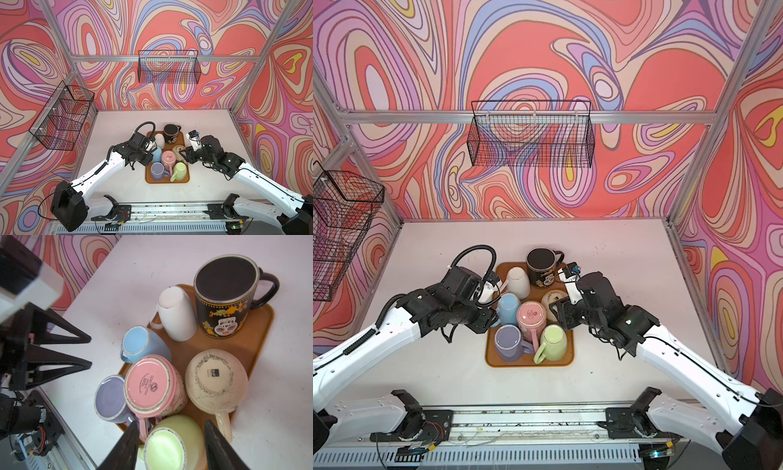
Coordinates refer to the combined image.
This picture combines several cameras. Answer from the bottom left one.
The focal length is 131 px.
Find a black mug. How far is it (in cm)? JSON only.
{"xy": [225, 296], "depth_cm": 20.6}
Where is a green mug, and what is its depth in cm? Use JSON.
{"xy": [167, 450], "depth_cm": 16.4}
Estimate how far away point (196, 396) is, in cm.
19.9
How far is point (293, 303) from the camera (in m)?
0.28
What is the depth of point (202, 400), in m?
0.19
